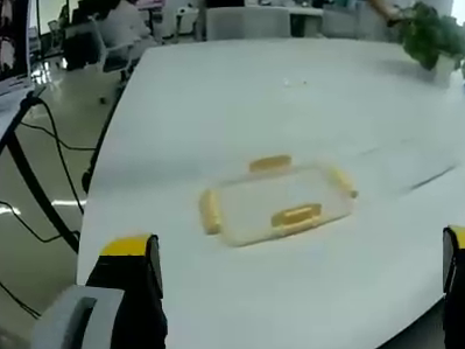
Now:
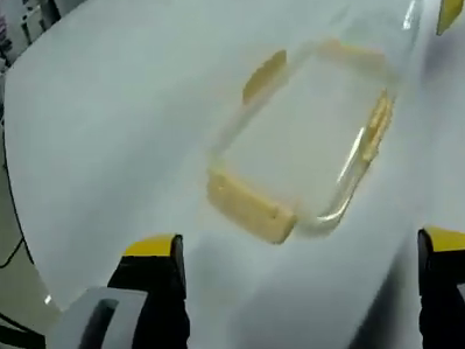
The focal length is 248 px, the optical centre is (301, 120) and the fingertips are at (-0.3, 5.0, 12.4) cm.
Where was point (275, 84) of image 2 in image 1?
[275, 173]
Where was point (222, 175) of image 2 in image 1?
[210, 193]
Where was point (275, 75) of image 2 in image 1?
[278, 167]
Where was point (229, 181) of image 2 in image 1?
[210, 197]
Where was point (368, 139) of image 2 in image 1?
[284, 221]
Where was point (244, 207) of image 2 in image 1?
[207, 210]
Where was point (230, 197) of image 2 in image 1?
[206, 204]
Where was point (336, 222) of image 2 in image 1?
[241, 245]
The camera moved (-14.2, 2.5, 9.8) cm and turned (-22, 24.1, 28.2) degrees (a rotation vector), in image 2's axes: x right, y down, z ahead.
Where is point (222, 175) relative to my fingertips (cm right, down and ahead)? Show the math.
Same point in image 1: (210, 193)
Lens distortion: large, but it has little effect on this depth
With the camera's turn undone = (210, 193) rotated by (22, -24.1, -28.2) degrees = (114, 172)
Parallax in x = 114 − 222 = -108 px
Pixels from centre = 114 − 301 = -187 px
Depth = (focal length × move right − pixels from centre × move ahead) / parallax = (248 × (-14.2) − (-187) × 9.8) / (-108) = (-3521.6 − (-1832.6)) / (-108) = -1689 / (-108) = 15.6 cm
Right of the camera ≈ -5.3 cm
Down from the camera ≈ 3.7 cm
From the fingertips = (right, down, depth) − fingertips = (-5.3, 3.7, 15.6) − (-0.3, 5.0, 12.4) = (-5.0, -1.3, 3.2) cm
If I closed now, would that point be between the fingertips? no
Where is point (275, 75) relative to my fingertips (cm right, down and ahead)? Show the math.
Same point in image 1: (278, 167)
Lens distortion: small
With the camera's turn undone = (278, 167) rotated by (22, -24.1, -28.2) degrees = (170, 107)
Parallax in x = 170 − 275 = -105 px
Pixels from centre = 170 − 301 = -131 px
Depth = (focal length × move right − pixels from centre × move ahead) / parallax = (248 × (-14.2) − (-131) × 9.8) / (-105) = (-3521.6 − (-1283.8)) / (-105) = -2237.8 / (-105) = 21.3 cm
Right of the camera = (x − centre x) × depth / focal length = (275 − 301) × 21.3 / 248 = -2.2 cm
Down from the camera = (y − centre y) × depth / focal length = (75 − 120) × 21.3 / 248 = -3.9 cm
From the fingertips = (right, down, depth) − fingertips = (-2.2, -3.9, 21.3) − (-0.3, 5.0, 12.4) = (-1.9, -8.9, 8.9) cm
If I closed now, would that point be between the fingertips? no
